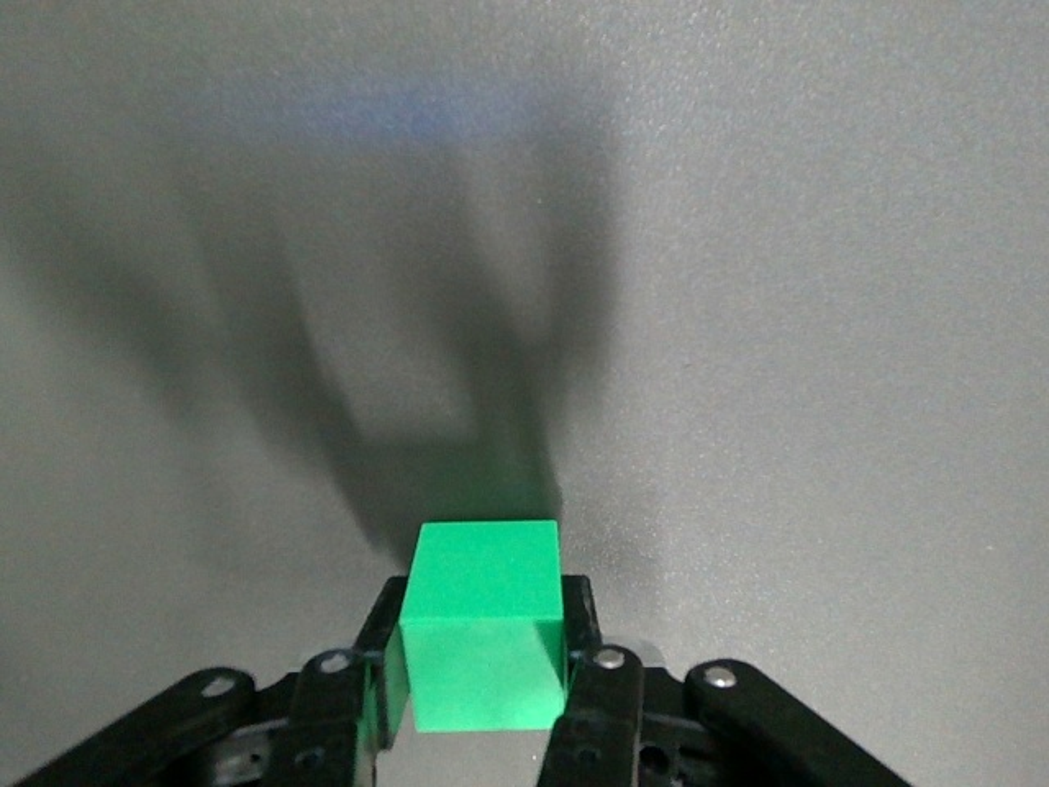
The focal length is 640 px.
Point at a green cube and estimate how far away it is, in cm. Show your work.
Position in the image: (484, 630)
Endpoints: (478, 522), (484, 732)
Size in the image = √((484 − 478)² + (732 − 522)²) = 210 px
True size ≈ 4.7 cm
Depth = focal length × true size ÷ size in the image = 640 × 4.7 ÷ 210 = 14.3 cm
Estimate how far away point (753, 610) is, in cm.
17.7
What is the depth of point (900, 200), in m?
0.13
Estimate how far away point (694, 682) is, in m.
0.11
